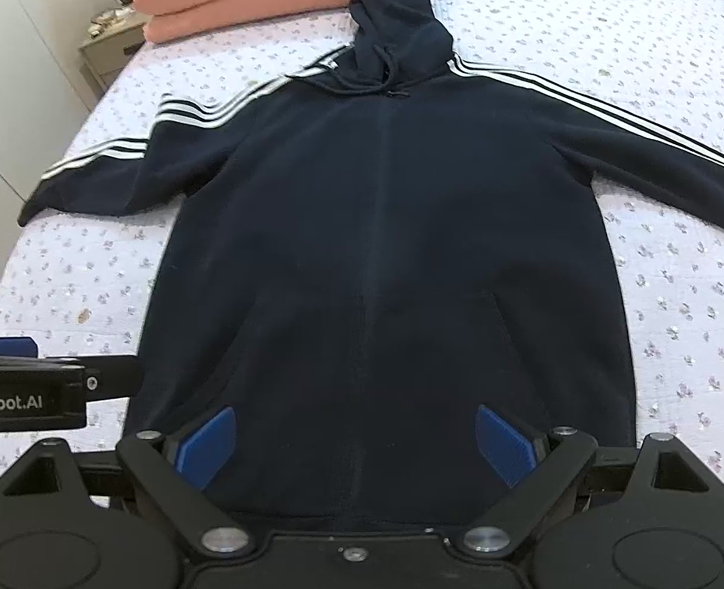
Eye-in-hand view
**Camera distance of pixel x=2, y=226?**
1.168 m.

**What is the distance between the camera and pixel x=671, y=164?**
0.466 m.

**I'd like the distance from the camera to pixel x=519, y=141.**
0.536 m.

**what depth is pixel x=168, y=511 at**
0.061 m.

